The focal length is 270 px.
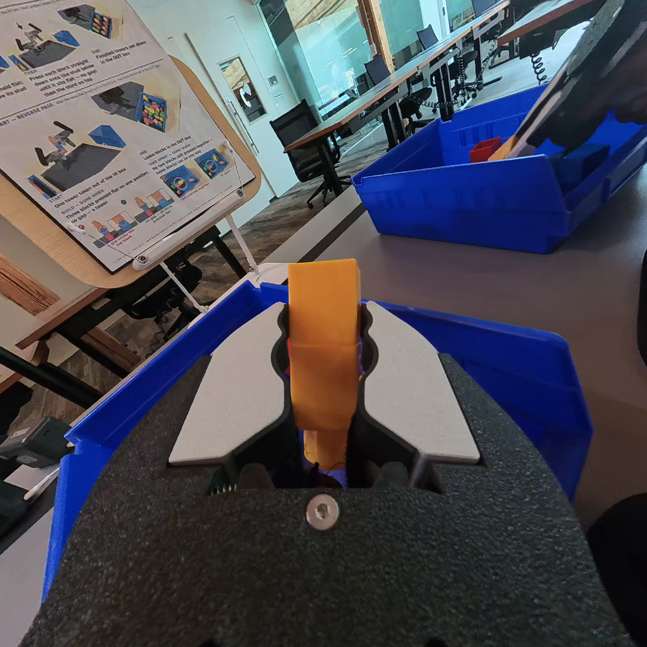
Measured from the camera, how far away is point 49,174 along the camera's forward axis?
350mm

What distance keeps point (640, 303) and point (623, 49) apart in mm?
198

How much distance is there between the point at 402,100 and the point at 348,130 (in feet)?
4.693

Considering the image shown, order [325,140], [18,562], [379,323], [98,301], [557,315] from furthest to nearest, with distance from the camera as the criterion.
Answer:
[325,140]
[98,301]
[18,562]
[557,315]
[379,323]

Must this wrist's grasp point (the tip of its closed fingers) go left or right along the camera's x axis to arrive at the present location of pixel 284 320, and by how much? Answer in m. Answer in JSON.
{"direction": "left", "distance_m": 0.018}

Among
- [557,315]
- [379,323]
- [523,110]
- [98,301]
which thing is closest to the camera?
[379,323]

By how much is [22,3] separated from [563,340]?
2.188ft

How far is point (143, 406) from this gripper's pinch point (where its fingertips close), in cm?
22.5

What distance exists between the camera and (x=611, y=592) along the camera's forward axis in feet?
0.361

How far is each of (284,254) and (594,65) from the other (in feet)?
1.688

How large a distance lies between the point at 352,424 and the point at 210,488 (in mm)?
79

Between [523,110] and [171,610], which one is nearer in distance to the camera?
[171,610]

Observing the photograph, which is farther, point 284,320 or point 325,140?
point 325,140

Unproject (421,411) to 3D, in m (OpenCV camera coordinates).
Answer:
(0.026, 0.024, 0.073)

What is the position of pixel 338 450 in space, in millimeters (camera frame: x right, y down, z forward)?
(7, 61, 132)

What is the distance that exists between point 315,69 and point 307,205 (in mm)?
2752

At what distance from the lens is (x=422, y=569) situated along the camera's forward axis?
0.141 feet

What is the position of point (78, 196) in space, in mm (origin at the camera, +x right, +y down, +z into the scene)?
(-329, -170, 364)

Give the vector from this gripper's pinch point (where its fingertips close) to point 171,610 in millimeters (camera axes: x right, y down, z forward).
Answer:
(-22, 50, -105)

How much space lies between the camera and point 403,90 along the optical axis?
8.179 ft

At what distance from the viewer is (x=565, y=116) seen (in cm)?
24.9

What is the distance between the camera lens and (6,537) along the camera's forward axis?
33.1cm

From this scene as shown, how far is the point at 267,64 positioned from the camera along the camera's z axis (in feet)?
15.034

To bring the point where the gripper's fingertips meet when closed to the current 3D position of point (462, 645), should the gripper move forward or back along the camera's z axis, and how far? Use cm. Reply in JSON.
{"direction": "back", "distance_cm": 10.8}

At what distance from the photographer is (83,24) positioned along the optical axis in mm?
368

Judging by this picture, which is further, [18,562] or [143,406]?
[18,562]

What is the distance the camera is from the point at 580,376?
18.4 centimetres
